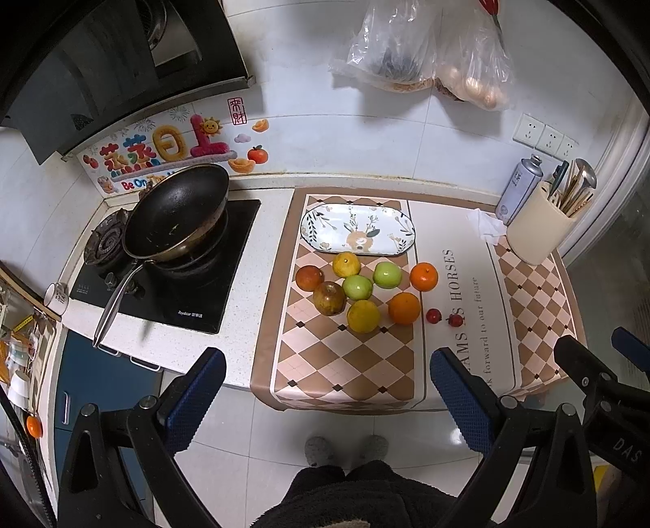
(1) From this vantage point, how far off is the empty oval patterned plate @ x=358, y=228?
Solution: Measured from the camera, the empty oval patterned plate @ x=358, y=228 is 609 mm away.
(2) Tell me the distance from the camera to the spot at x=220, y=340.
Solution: The camera's distance to the spot at x=220, y=340 comes out to 473 mm.
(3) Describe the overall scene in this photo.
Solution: A kitchen counter is seen from above, with a pan on a black stove at the left and a brown-and-cream patterned mat on the right. Several pieces of fruit and a patterned dish sit on the mat, and plastic bags hang on the tiled wall behind. Black robot grippers reach in from the bottom, where a person's feet are also visible on the floor.
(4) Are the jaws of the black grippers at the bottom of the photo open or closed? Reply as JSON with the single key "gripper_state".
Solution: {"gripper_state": "open"}
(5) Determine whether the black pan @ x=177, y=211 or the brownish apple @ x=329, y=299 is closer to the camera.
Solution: Between the black pan @ x=177, y=211 and the brownish apple @ x=329, y=299, the one more in the foreground is the brownish apple.
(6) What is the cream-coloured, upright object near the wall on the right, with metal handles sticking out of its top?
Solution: It is a container holding kitchen utensils.
